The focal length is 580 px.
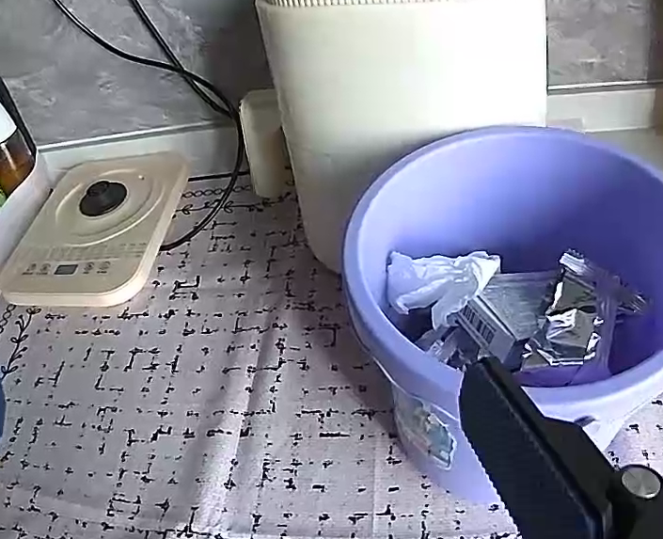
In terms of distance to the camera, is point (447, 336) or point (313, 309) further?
point (313, 309)

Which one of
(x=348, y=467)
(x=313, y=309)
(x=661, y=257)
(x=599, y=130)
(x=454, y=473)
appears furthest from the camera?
(x=599, y=130)

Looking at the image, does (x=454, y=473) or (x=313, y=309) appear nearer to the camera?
(x=454, y=473)

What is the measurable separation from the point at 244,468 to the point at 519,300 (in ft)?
0.708

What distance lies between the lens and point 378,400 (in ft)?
1.368

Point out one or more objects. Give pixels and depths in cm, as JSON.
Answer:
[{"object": "cream air fryer", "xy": [404, 53], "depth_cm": 33.0}, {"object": "patterned cloth", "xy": [230, 495], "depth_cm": 37.4}, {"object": "flat cream cooker", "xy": [94, 245], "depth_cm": 54.6}, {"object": "purple plastic bucket", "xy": [531, 213], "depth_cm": 36.5}]

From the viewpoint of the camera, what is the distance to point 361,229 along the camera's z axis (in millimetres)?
301

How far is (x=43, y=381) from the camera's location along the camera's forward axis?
1.521 ft

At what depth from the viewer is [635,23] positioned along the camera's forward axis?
1.718 ft

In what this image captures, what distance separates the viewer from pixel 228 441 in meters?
0.403

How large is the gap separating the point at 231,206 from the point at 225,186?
0.039 meters

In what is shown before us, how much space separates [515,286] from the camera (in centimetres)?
34.6

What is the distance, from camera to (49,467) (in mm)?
399

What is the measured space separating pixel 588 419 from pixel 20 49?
2.183 feet

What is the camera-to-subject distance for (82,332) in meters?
0.502

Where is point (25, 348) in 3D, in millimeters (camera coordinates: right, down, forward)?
(-286, 82, 492)

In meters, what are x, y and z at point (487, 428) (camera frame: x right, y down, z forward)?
(0.030, 0.030, 0.104)

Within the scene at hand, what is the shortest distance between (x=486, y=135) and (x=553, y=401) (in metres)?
0.185
